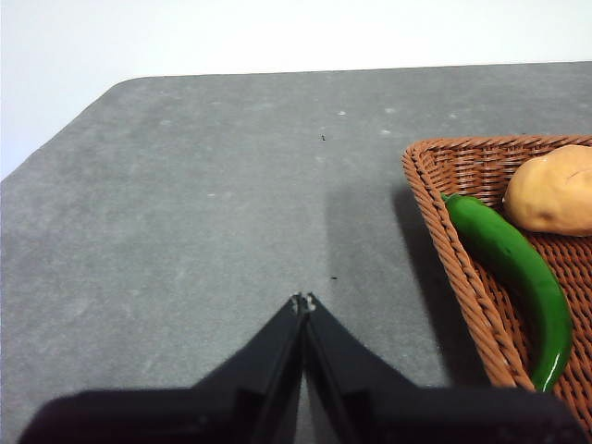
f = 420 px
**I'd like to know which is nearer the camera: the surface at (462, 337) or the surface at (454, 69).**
The surface at (462, 337).

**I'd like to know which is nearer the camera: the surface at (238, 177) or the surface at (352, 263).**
The surface at (352, 263).

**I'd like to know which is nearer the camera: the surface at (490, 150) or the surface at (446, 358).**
The surface at (446, 358).

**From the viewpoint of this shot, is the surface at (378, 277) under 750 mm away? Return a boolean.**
True

